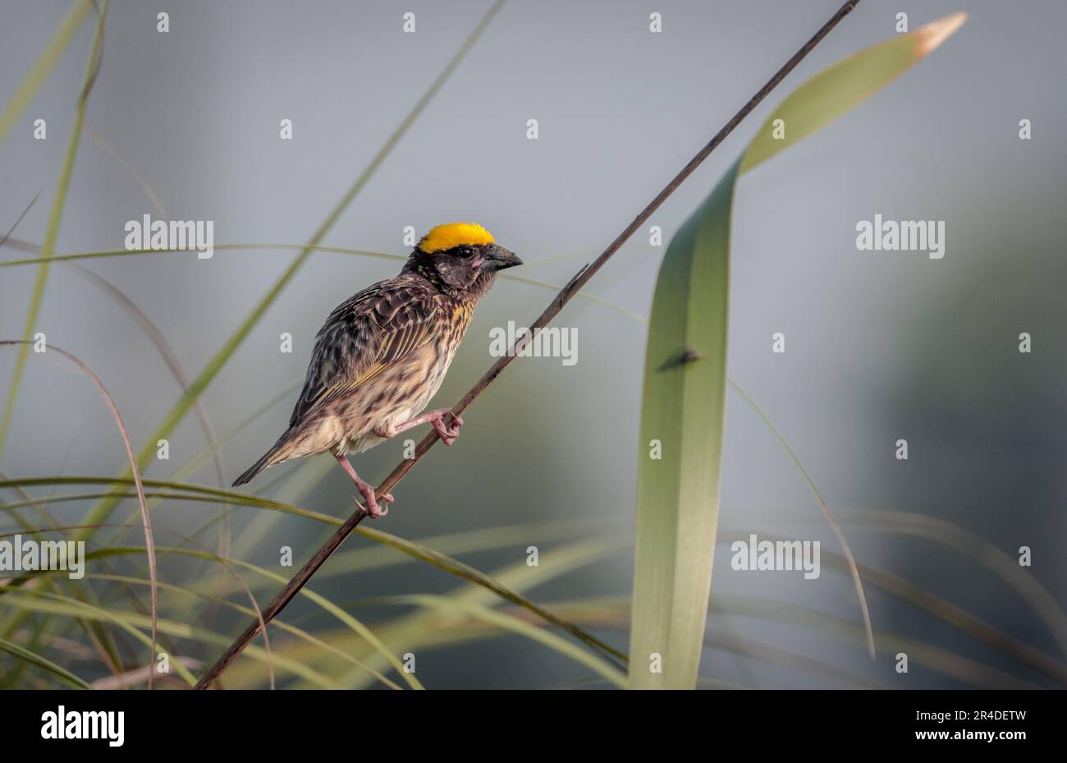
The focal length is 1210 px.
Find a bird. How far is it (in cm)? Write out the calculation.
Pixel: (390, 355)
Edges: (238, 484), (483, 228)
Span in the image = √((483 - 238)² + (484 - 228)²) = 354 px
True span ≈ 12.5 cm
Depth = focal length · true span / span in the image = 1210 · 12.5 / 354 = 42.7 cm
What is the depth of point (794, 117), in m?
0.272
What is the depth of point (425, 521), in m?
0.560
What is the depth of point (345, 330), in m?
0.426
